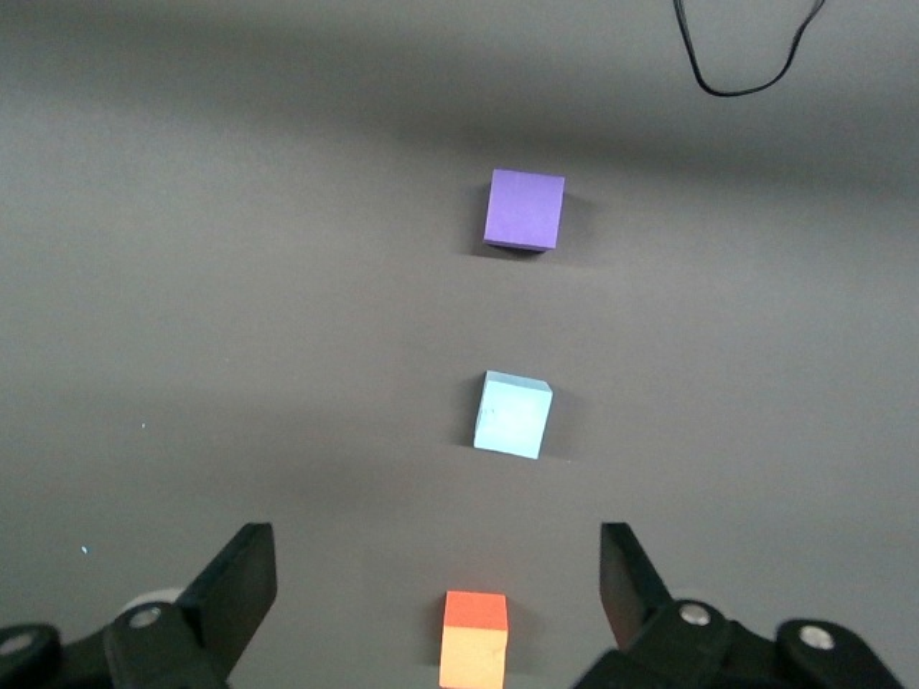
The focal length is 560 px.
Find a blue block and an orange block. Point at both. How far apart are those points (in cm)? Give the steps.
Blue block: pixel (511, 419), depth ≈ 48.7 cm
Orange block: pixel (474, 645), depth ≈ 50.9 cm
Difference across the image ≈ 21.4 cm
Depth difference = 50.9 - 48.7 = 2.2 cm
Distance = √(difference across the image² + depth difference²) = √(21.4² + 2.2²) = 21.5 cm
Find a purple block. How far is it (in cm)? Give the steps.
Position in the image: (524, 201)
Edges: (519, 246), (529, 172)
Size in pixels = √((529 - 519)² + (246 - 172)²) = 75 px
Actual size ≈ 6.1 cm
Depth = focal length × actual size / size in pixels = 560 × 6.1 / 75 = 45.5 cm
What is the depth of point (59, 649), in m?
0.105
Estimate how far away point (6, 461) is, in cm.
56.5
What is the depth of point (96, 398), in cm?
55.5
